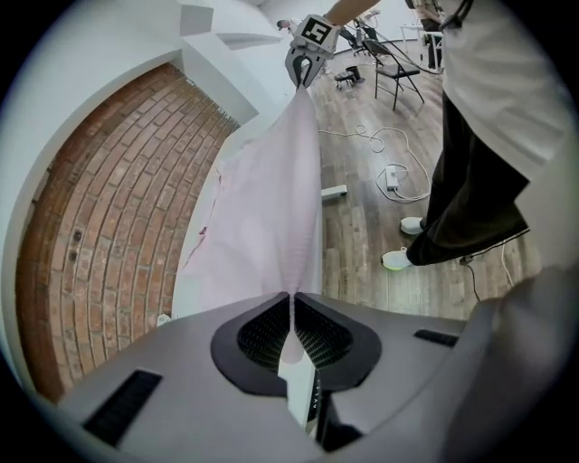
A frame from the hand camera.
Tell me how far into the scene point (398, 219) sits, measured from the camera. In inches, please.
Answer: approx. 31.1 inches
Tell me how far into the scene point (391, 257) sits, measured from the camera. In inches, please.
Answer: approx. 28.7 inches
Tell me how far into the scene point (219, 130) sits, measured from the camera. In inches, please.
Answer: approx. 28.9 inches
Tell me how far into the scene point (358, 150) sits, measured from the camera. In inches, please.
Answer: approx. 44.0 inches
Tell me how far into the scene point (403, 235) sits, measured from the camera. In inches, please.
Answer: approx. 29.3 inches
Tell me how far into the scene point (364, 160) sits, measured from the camera. In inches, please.
Answer: approx. 41.8 inches
Guess how far point (186, 282) is from the lens. In inches, please.
Answer: approx. 15.5 inches
What's the distance between point (403, 235) and point (219, 130) (inches)?
Answer: approx. 55.3 inches
